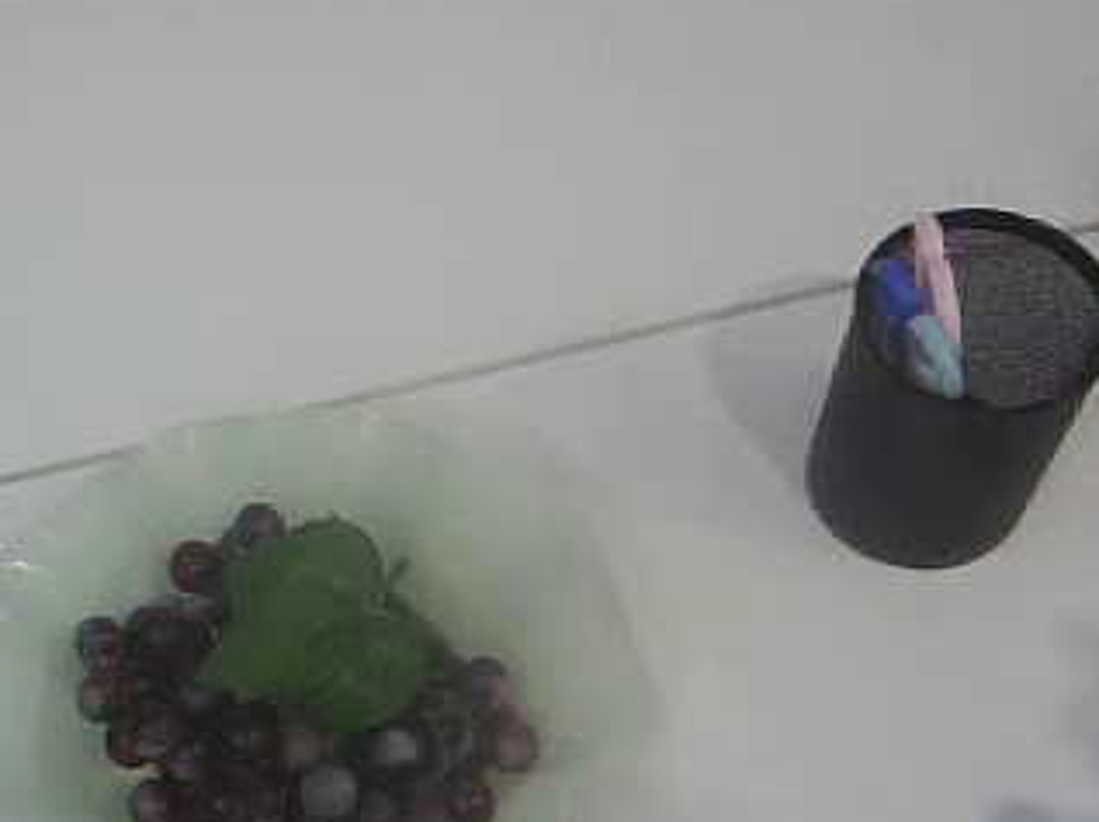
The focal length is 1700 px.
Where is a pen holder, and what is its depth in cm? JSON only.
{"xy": [923, 476], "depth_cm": 57.5}
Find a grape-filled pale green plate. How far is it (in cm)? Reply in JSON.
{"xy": [494, 535], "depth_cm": 60.5}
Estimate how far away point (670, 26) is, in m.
0.77
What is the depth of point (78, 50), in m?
0.79
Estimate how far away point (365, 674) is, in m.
0.56
